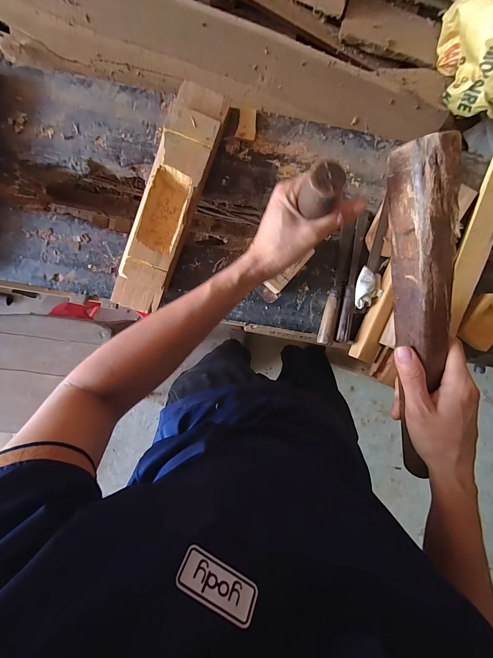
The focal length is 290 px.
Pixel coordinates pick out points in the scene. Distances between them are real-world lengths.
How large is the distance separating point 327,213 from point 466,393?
210 mm

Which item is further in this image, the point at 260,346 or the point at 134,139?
the point at 260,346

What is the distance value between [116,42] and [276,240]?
2.971 ft

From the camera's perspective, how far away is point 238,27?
73.4cm

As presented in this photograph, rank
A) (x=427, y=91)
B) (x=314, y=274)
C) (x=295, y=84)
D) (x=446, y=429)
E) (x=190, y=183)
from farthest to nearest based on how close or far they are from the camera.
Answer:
(x=427, y=91) → (x=295, y=84) → (x=314, y=274) → (x=190, y=183) → (x=446, y=429)

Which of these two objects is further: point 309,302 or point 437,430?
point 309,302

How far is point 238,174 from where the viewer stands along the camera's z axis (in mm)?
550

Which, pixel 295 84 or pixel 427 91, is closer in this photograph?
pixel 295 84

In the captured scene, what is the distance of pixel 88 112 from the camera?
1.754ft

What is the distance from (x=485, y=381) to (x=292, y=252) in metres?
1.43

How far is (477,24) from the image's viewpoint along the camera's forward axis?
2.554 feet

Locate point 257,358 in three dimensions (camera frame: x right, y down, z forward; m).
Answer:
(0.045, 0.125, 1.232)

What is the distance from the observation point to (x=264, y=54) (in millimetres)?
768

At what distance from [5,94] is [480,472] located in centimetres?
203.9

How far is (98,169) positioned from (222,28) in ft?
1.76

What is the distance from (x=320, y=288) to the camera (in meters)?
0.57

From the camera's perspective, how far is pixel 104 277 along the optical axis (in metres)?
0.56

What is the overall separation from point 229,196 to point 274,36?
541mm

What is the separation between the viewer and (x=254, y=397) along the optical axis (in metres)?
0.36

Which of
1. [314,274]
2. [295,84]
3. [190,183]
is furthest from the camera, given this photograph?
[295,84]

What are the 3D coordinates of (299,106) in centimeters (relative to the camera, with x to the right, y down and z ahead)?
(15.3, -64.5, 84.1)

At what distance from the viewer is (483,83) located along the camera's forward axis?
0.81 metres

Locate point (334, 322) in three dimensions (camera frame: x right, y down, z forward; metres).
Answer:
(0.167, -0.012, 0.550)
